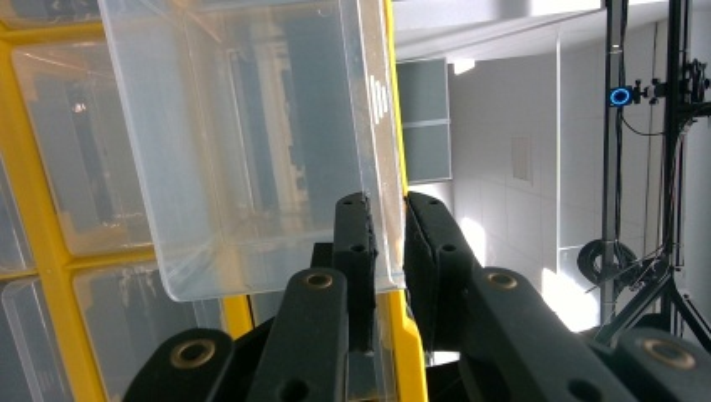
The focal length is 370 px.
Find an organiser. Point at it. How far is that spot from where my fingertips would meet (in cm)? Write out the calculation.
Where the fingertips would meet: pixel (383, 222), depth ≈ 11.2 cm
Organiser: pixel (66, 71), depth ≈ 19.0 cm
Forward = object depth − fingertip depth = 19.0 − 11.2 = 7.8 cm
Right of the fingertips ≈ -16.0 cm
Down from the fingertips ≈ -7.5 cm
Distance = √(forward² + right² + down²) = √(7.8² + (-16.0)² + (-7.5)²) = 19.3 cm
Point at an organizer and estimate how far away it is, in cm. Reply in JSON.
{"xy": [299, 123], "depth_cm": 18.0}
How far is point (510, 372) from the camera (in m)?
0.053
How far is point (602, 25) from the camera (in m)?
1.665
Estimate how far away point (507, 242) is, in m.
2.668
